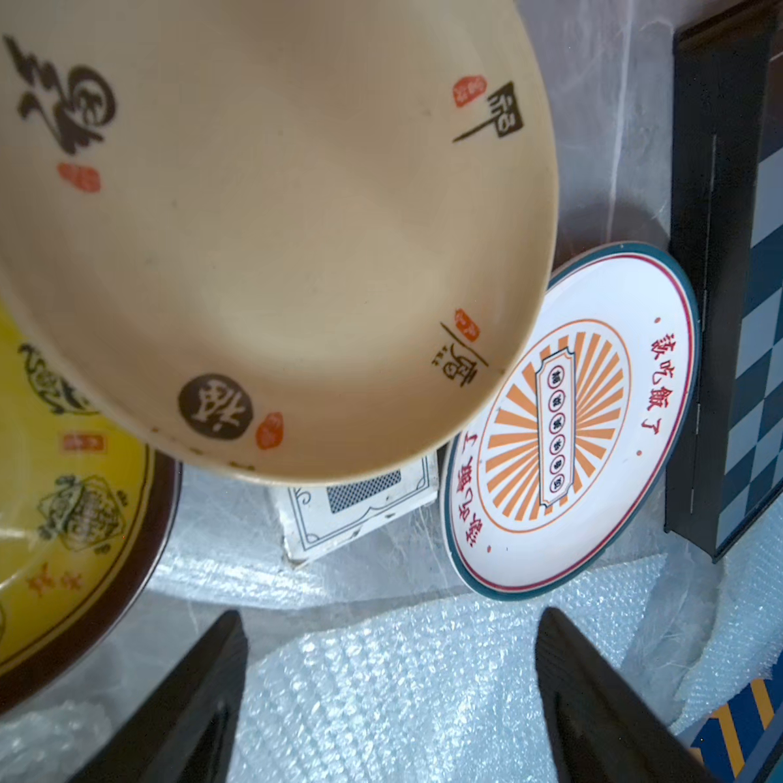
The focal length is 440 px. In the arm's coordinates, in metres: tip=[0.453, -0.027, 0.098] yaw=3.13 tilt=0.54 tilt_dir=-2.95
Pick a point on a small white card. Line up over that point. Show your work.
Small white card: at (327, 517)
Spot straight below the gripper: (302, 488)
Error right in the picture ≈ 0.008 m
Error up in the picture ≈ -0.014 m
Picture right, in the arm's axes = (cos(yaw), sin(yaw)) = (cos(3.13), sin(3.13)) = (-1.000, 0.012)
Picture up, in the arm's axes = (-sin(yaw), cos(yaw)) = (-0.012, -1.000)
Move = error right × picture right + error up × picture up = 0.008 × (-1.000, 0.012) + (-0.014) × (-0.012, -1.000) = (-0.008, 0.014) m
Goal = tip + move = (0.453, -0.027) + (-0.008, 0.014) = (0.445, -0.013) m
Distance to move = √((-0.008)² + 0.014²) = 0.016 m
Lined up to begin with (within 0.02 m)? 0.016 < 0.02, so yes
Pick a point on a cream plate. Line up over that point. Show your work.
Cream plate: at (254, 188)
Spot straight below the gripper: (302, 488)
Error right in the picture ≈ -0.003 m
Error up in the picture ≈ 0.085 m
Picture right, in the arm's axes = (cos(yaw), sin(yaw)) = (cos(3.13), sin(3.13)) = (-1.000, 0.012)
Picture up, in the arm's axes = (-sin(yaw), cos(yaw)) = (-0.012, -1.000)
Move = error right × picture right + error up × picture up = -0.003 × (-1.000, 0.012) + 0.085 × (-0.012, -1.000) = (0.002, -0.085) m
Goal = tip + move = (0.453, -0.027) + (0.002, -0.085) = (0.455, -0.112) m
Distance to move = √(0.002² + (-0.085)²) = 0.085 m
Lined up to begin with (within 0.02 m)? 0.085 ≥ 0.02, so no
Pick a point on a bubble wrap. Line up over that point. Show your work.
Bubble wrap: at (402, 697)
Spot straight below the gripper: (302, 488)
Error right in the picture ≈ 0.053 m
Error up in the picture ≈ -0.157 m
Picture right, in the arm's axes = (cos(yaw), sin(yaw)) = (cos(3.13), sin(3.13)) = (-1.000, 0.012)
Picture up, in the arm's axes = (-sin(yaw), cos(yaw)) = (-0.012, -1.000)
Move = error right × picture right + error up × picture up = 0.053 × (-1.000, 0.012) + (-0.157) × (-0.012, -1.000) = (-0.051, 0.158) m
Goal = tip + move = (0.453, -0.027) + (-0.051, 0.158) = (0.402, 0.131) m
Distance to move = √((-0.051)² + 0.158²) = 0.166 m
Lined up to begin with (within 0.02 m)? 0.166 ≥ 0.02, so no
